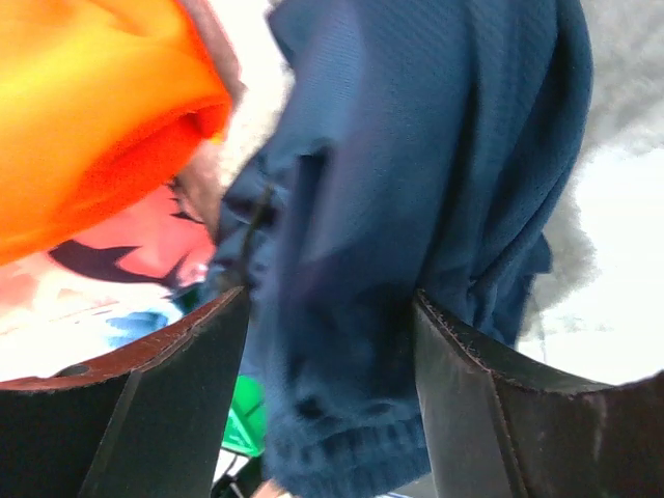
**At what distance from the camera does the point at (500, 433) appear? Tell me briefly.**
Depth: 6.3 cm.

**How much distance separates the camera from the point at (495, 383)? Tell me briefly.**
6.6 cm.

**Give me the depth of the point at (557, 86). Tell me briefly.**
The point at (557, 86) sits about 12.7 cm away.

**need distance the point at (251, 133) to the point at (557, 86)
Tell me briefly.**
That's roughly 25.0 cm.

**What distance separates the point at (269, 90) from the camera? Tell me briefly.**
29.6 cm.

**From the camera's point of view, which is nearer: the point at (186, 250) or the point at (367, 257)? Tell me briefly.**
the point at (367, 257)

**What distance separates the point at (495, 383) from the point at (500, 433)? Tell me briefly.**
0.8 cm

